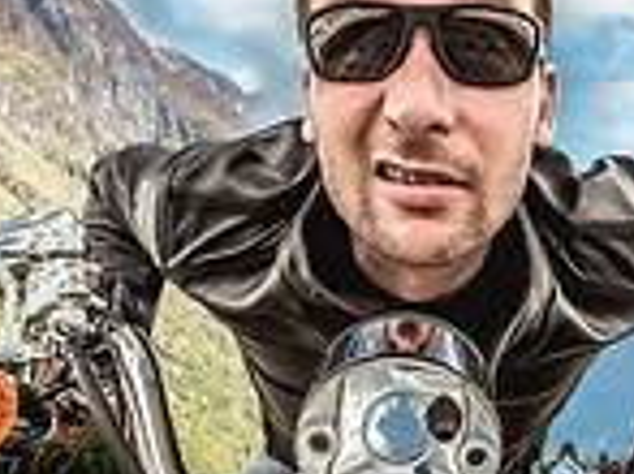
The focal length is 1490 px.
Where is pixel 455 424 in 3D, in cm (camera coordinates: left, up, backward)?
(-15, -20, -159)

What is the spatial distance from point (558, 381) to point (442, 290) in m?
0.50

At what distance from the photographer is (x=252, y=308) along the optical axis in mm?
2608

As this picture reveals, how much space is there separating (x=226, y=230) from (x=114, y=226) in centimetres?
25

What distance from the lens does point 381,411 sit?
1583 mm

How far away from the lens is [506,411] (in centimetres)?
285

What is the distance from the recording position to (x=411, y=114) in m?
2.04

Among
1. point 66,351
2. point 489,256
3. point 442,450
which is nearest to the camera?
point 442,450

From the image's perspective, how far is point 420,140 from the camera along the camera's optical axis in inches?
82.0

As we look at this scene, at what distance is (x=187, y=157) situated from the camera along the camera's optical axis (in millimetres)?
2723

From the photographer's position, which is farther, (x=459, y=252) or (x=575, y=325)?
(x=575, y=325)

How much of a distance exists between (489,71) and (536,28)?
0.34 ft

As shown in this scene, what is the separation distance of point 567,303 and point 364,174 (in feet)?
1.98

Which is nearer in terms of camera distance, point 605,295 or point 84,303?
point 84,303

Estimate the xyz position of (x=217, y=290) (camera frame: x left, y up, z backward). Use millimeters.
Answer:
(159, -92, -2674)

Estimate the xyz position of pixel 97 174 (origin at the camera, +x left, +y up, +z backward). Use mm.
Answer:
(362, 108, -2733)

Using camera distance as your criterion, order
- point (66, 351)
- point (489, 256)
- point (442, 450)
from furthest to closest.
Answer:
point (489, 256)
point (66, 351)
point (442, 450)

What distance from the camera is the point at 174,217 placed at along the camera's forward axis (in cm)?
266

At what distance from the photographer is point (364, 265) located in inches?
96.2

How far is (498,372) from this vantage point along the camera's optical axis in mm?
2655

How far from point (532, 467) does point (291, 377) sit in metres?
0.55

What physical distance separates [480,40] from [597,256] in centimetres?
66

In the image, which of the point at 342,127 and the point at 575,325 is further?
the point at 575,325
